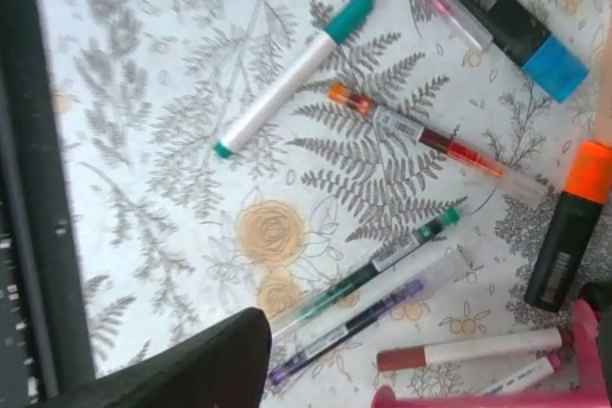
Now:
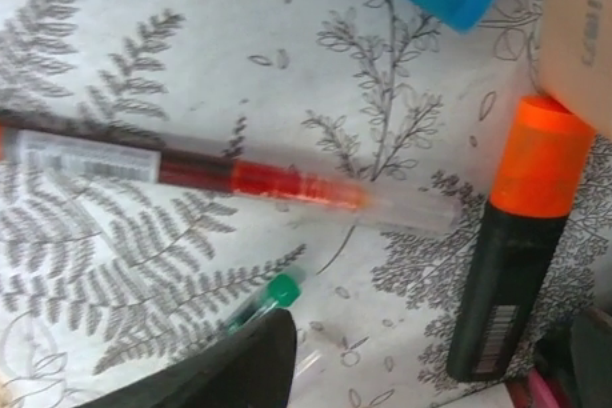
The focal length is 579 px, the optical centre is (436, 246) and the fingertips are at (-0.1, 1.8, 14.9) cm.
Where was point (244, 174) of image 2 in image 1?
[454, 147]
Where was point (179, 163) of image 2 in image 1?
[430, 133]
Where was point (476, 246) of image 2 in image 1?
[551, 222]
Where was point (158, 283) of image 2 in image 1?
[394, 197]
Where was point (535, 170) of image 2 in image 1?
[587, 173]
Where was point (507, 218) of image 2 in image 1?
[571, 197]
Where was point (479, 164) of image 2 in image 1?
[559, 174]
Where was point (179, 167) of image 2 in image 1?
[430, 134]
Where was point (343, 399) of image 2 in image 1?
[459, 307]
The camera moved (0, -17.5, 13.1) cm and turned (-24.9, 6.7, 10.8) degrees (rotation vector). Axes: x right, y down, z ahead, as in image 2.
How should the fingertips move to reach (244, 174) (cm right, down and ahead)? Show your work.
Match in image 1: (454, 147)
Lens distortion: small
Corrected for the turn = (454, 147) rotated by (24.9, -6.7, -10.8) degrees = (332, -148)
Disparity in y = -148 - 174 = -322 px
Pixels from centre = -148 - 246 = -394 px
Depth = (focal length * move down - pixels from centre * move ahead) / disparity = (579 * (-17.5) - (-394) * 13.1) / (-322) = (-10132.5 - (-5161.4)) / (-322) = -4971.1 / (-322) = 15.4 cm
Right of the camera = (x - centre x) * depth / focal length = (244 - 436) * 15.4 / 579 = -5.1 cm
Down from the camera = (y - centre y) * depth / focal length = (174 - 246) * 15.4 / 579 = -1.9 cm
From the fingertips = (right, down, depth) - fingertips = (-5.1, -1.9, 15.4) - (-0.1, 1.8, 14.9) = (-5.0, -3.7, 0.5) cm
Would closing now pinch that exact spot? no
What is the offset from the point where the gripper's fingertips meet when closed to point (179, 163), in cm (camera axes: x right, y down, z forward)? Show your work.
Match in image 1: (430, 133)
Lens distortion: small
Corrected for the turn = (430, 133) rotated by (24.9, -6.7, -10.8) degrees = (299, -164)
Disparity in y = -164 - 163 = -327 px
Pixels from centre = -164 - 246 = -410 px
Depth = (focal length * move down - pixels from centre * move ahead) / disparity = (579 * (-17.5) - (-410) * 13.1) / (-327) = (-10132.5 - (-5371)) / (-327) = -4761.5 / (-327) = 14.6 cm
Right of the camera = (x - centre x) * depth / focal length = (179 - 436) * 14.6 / 579 = -6.5 cm
Down from the camera = (y - centre y) * depth / focal length = (163 - 246) * 14.6 / 579 = -2.1 cm
From the fingertips = (right, down, depth) - fingertips = (-6.5, -2.1, 14.6) - (-0.1, 1.8, 14.9) = (-6.4, -3.9, -0.3) cm
Would closing now pinch that exact spot? no
